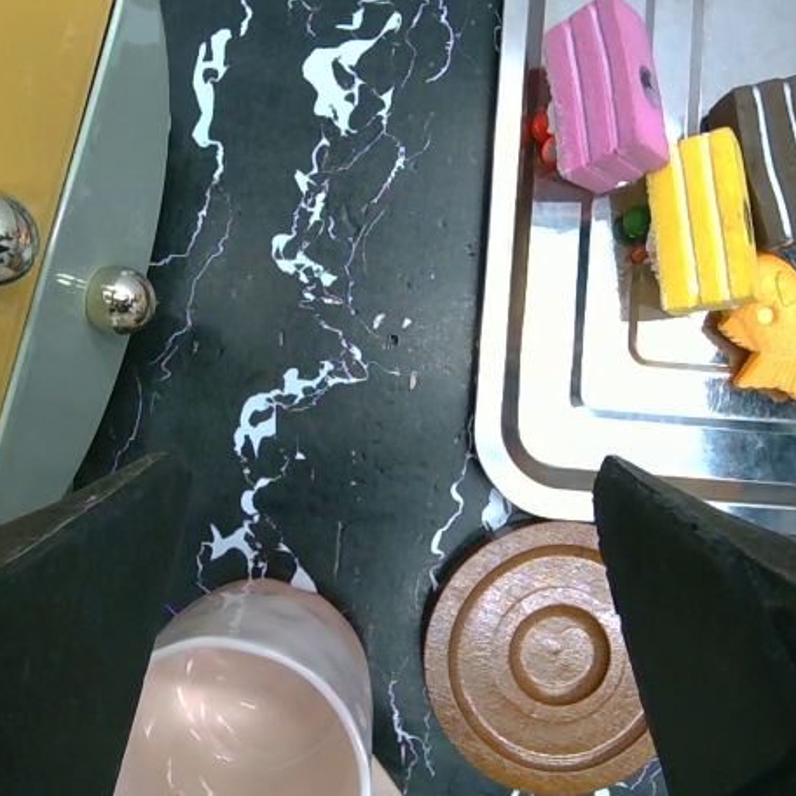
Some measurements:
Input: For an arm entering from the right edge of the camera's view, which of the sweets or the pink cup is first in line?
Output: The sweets
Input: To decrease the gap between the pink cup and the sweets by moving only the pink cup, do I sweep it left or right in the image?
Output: Right
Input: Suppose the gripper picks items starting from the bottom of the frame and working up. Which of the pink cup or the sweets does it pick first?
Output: The pink cup
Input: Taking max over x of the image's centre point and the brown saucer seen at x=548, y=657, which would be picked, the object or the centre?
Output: The object
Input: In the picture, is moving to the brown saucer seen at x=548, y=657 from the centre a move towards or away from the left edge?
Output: Away from
